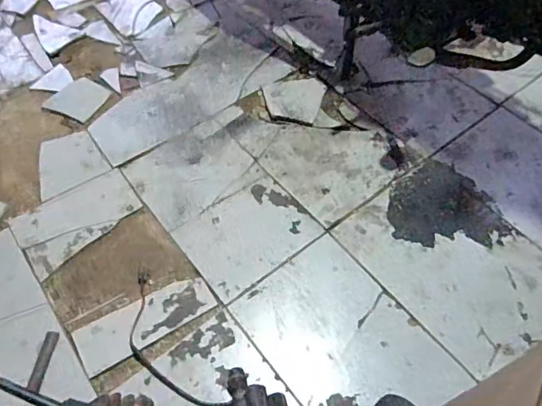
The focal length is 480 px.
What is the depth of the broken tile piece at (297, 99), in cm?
119.7
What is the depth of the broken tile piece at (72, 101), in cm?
119.1
